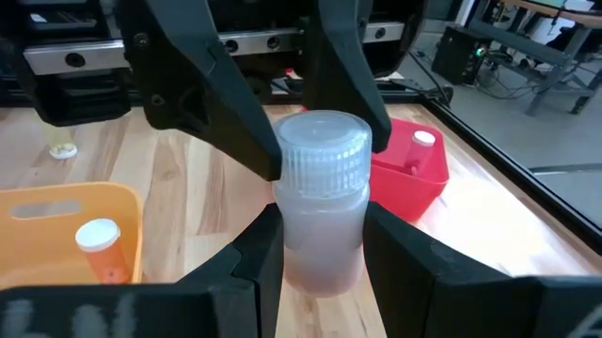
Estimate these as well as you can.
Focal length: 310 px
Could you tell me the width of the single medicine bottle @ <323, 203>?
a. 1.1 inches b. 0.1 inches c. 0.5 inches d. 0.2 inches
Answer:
a
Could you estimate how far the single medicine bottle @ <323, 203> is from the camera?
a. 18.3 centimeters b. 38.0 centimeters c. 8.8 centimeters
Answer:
c
